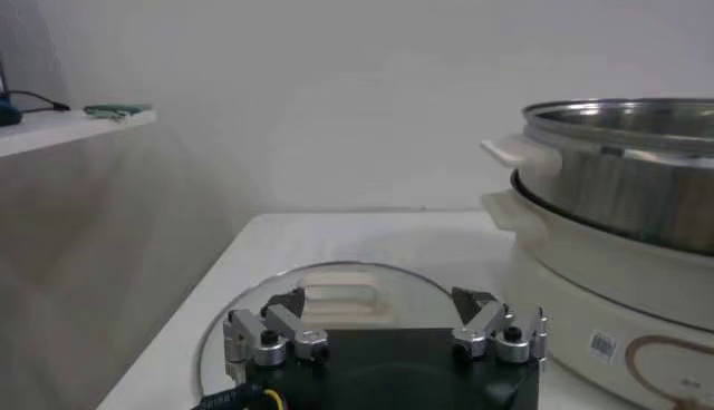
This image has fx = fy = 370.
1. In this picture, how far from the camera is pixel <134, 373>? Roughly is fine. Don't use digits.
Thirty-five centimetres.
2. What's the z-distance of pixel <295, 155> from the camera? Roughly is fine. Don't use digits.
Sixty-eight centimetres.
3. The cover at <336, 292> or pixel <503, 117>: which one is nearer the camera?
The cover at <336, 292>.
4. distance camera pixel <211, 252>
Roughly is fine. Don't use digits.
Seventy-six centimetres.
5. What's the distance from my viewpoint to pixel <601, 355>? Roughly is fine. Don't use digits.
Twenty-nine centimetres.
6. Pixel <344, 44> is it farther from camera than pixel <625, 247>? True or false?
True.
